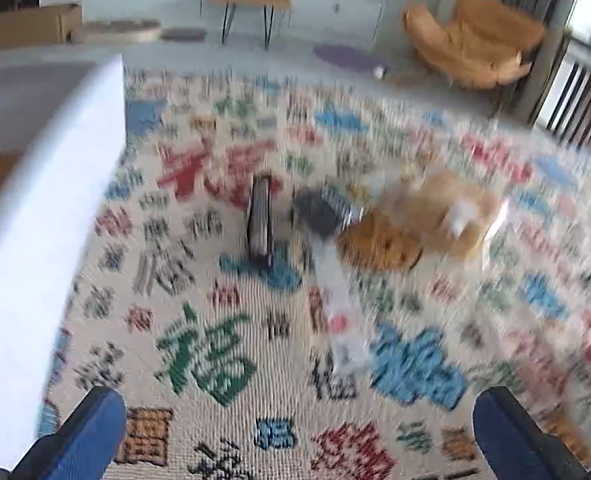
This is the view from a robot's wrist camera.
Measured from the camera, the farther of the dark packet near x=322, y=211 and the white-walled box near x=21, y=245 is the dark packet.
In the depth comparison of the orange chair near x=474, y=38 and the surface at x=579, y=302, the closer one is the surface at x=579, y=302.
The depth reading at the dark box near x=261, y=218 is 315 mm.
